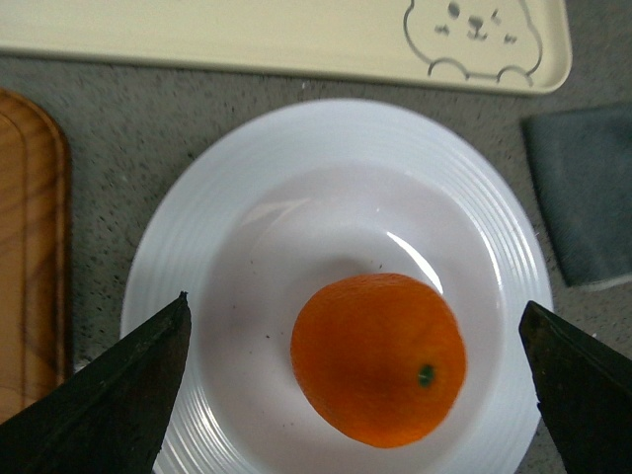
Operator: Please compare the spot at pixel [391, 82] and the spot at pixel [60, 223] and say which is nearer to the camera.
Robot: Going with the spot at pixel [60, 223].
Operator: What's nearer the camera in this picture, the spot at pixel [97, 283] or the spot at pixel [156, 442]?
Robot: The spot at pixel [156, 442] is nearer the lens.
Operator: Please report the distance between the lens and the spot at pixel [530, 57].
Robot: The depth is 0.282 metres.
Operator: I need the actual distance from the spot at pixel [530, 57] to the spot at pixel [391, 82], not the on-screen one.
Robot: I'd say 0.121 metres.
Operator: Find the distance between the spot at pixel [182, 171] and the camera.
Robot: Somewhere near 0.201 metres.
